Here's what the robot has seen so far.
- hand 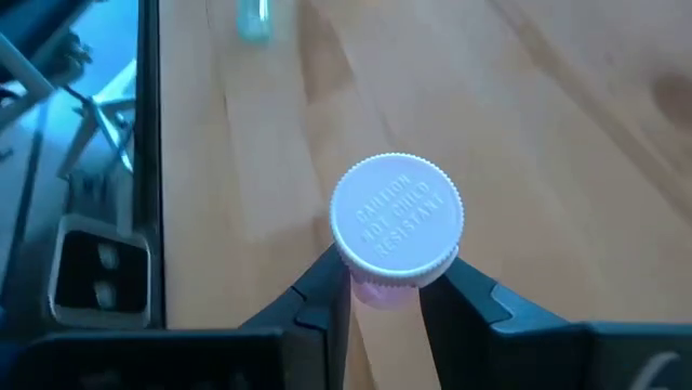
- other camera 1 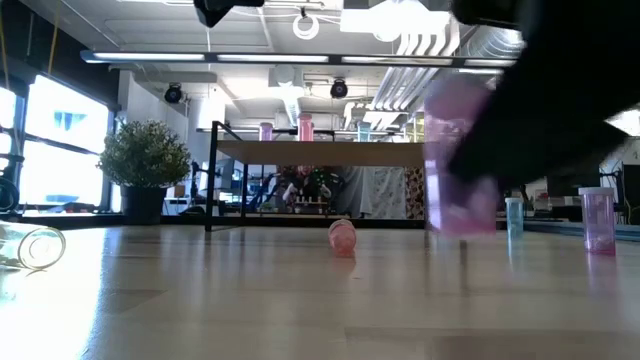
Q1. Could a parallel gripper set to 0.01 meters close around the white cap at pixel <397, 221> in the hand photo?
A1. No.

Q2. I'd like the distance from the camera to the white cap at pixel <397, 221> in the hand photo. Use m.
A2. About 0.067 meters.

